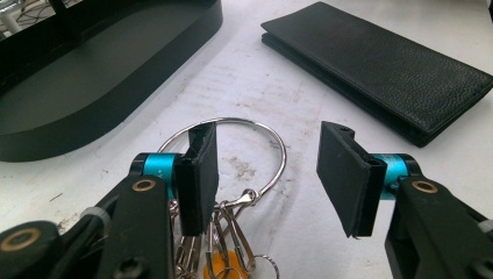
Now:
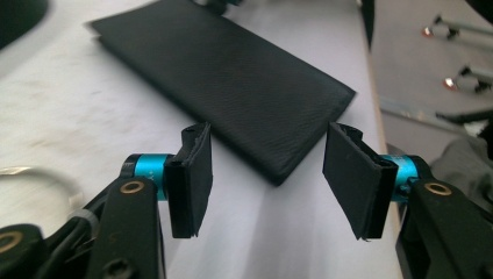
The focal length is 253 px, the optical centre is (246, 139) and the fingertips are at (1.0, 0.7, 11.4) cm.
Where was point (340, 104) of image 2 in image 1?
[479, 87]
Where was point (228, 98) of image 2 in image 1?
[377, 78]
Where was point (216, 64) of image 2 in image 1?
[363, 54]
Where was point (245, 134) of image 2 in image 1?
[396, 104]
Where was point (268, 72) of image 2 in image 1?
[408, 61]
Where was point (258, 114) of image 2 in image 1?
[404, 91]
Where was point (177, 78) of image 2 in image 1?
[334, 63]
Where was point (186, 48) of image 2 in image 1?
[337, 41]
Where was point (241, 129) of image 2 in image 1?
[391, 101]
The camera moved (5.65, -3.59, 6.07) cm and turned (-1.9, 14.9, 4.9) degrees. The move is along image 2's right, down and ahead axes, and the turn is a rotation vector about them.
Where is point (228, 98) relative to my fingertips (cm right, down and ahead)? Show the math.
Match in image 1: (377, 78)
Lens distortion: small
Corrected for the turn = (377, 78) rotated by (1.9, -14.9, -4.9) degrees = (297, 67)
Parallax in x = 297 − 228 = 69 px
Pixels from centre = 297 − 246 = 51 px
Depth = (focal length × move right − pixels from centre × move ahead) / parallax = (253 × 5.65 − 51 × 6.07) / 69 = (1429.45 − 309.57) / 69 = 1119.88 / 69 = 16.2 cm
Right of the camera = (x − centre x) × depth / focal length = (228 − 246) × 16.2 / 253 = -1.2 cm
Down from the camera = (y − centre y) × depth / focal length = (98 − 139) × 16.2 / 253 = -2.6 cm
From the fingertips = (right, down, depth) − fingertips = (-1.2, -2.6, 16.2) − (1.0, 0.7, 11.4) = (-2.2, -3.3, 4.8) cm
If I closed now, would that point be between the fingertips? no
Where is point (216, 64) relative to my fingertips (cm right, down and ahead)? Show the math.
Match in image 1: (363, 54)
Lens distortion: small
Corrected for the turn = (363, 54) rotated by (1.9, -14.9, -4.9) degrees = (284, 45)
Parallax in x = 284 − 216 = 68 px
Pixels from centre = 284 − 246 = 38 px
Depth = (focal length × move right − pixels from centre × move ahead) / parallax = (253 × 5.65 − 38 × 6.07) / 68 = (1429.45 − 230.66) / 68 = 1198.79 / 68 = 17.6 cm
Right of the camera = (x − centre x) × depth / focal length = (216 − 246) × 17.6 / 253 = -2.1 cm
Down from the camera = (y − centre y) × depth / focal length = (64 − 139) × 17.6 / 253 = -5.2 cm
From the fingertips = (right, down, depth) − fingertips = (-2.1, -5.2, 17.6) − (1.0, 0.7, 11.4) = (-3.1, -5.9, 6.2) cm
If I closed now, would that point be between the fingertips? no
